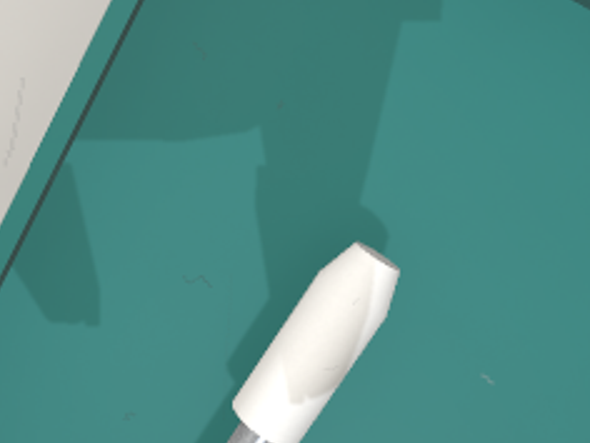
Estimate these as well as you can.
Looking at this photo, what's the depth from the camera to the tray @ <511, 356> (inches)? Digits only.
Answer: 6.0
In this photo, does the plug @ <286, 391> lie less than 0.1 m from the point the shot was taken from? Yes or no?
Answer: No.
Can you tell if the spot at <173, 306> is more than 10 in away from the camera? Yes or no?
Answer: No.
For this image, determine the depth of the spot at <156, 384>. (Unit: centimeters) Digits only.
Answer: 14.8
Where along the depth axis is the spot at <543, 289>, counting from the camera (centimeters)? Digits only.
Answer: 15.1
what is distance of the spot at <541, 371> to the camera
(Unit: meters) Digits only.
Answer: 0.154
